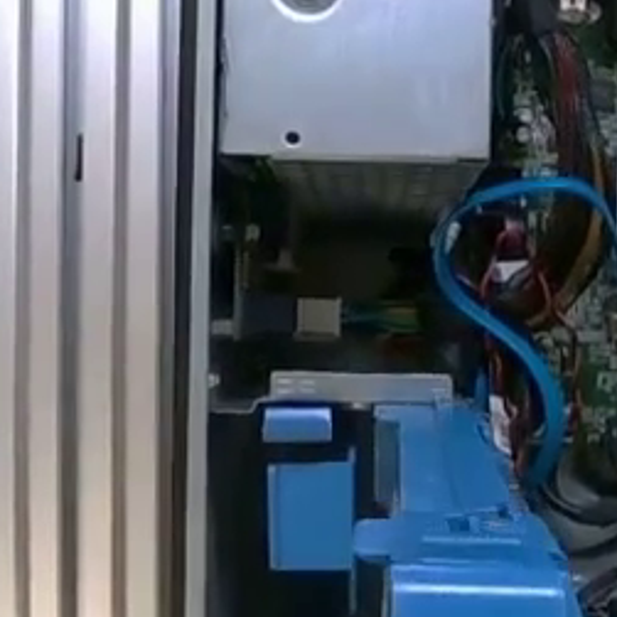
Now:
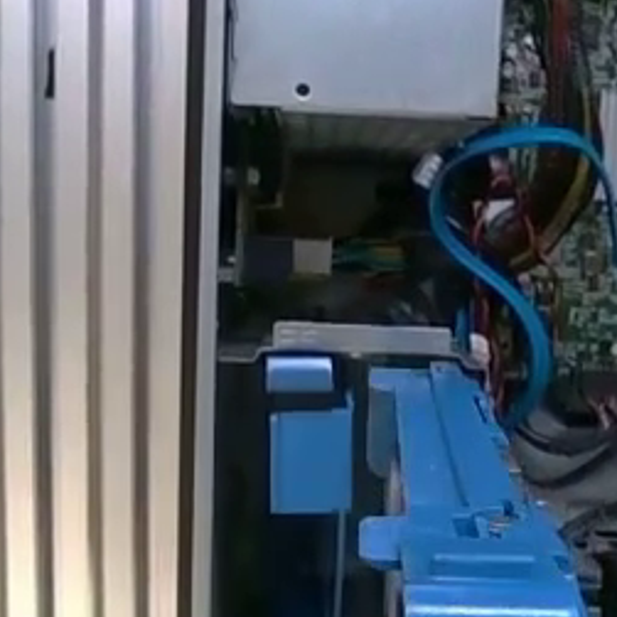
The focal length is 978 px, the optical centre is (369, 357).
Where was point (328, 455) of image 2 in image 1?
[329, 508]
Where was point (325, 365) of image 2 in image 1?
[324, 414]
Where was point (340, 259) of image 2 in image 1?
[349, 319]
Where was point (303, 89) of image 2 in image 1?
[293, 137]
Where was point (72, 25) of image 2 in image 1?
[100, 112]
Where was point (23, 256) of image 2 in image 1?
[50, 333]
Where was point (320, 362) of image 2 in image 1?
[319, 412]
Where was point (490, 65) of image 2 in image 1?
[481, 108]
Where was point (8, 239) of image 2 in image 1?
[36, 317]
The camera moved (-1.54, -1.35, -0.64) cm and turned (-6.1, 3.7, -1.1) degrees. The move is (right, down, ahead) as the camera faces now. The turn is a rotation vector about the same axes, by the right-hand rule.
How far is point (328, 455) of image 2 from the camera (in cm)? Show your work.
In image 1: (329, 508)
Lens distortion: small
With the camera's turn undone = (329, 508) rotated by (6.1, -3.7, 1.1) degrees = (264, 402)
Shift in x = 264 - 328 = -64 px
Pixels from centre = 264 - 369 = -105 px
Depth = (focal length × move right - pixels from centre × move ahead) / shift = (978 × (-1.54) - (-105) × (-0.64)) / (-64) = (-1506.12 - 67.2) / (-64) = -1573.32 / (-64) = 24.6 cm
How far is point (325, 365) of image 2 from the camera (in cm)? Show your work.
In image 1: (324, 414)
Lens distortion: small
With the camera's turn undone = (324, 414) rotated by (6.1, -3.7, 1.1) degrees = (260, 308)
Shift in x = 260 - 325 = -65 px
Pixels from centre = 260 - 369 = -109 px
Depth = (focal length × move right - pixels from centre × move ahead) / shift = (978 × (-1.54) - (-109) × (-0.64)) / (-65) = (-1506.12 - 69.76) / (-65) = -1575.88 / (-65) = 24.2 cm
